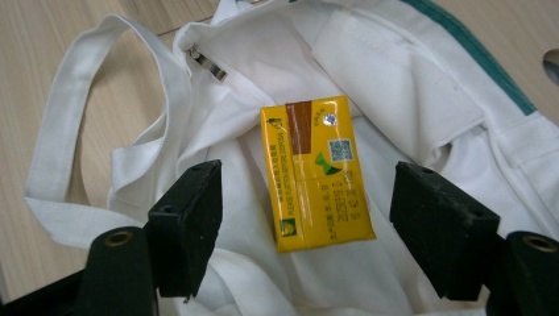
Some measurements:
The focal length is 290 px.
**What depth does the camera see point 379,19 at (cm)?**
22 cm.

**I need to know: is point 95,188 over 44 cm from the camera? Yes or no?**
No.

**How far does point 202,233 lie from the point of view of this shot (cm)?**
8 cm.

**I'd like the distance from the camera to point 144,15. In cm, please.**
27 cm.

